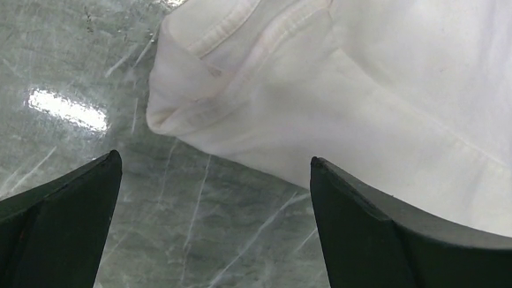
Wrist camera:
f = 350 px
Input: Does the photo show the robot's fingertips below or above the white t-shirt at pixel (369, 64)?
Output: below
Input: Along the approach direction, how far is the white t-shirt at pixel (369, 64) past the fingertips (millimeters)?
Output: 64 millimeters
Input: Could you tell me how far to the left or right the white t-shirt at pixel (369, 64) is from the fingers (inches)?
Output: right 3.2 inches
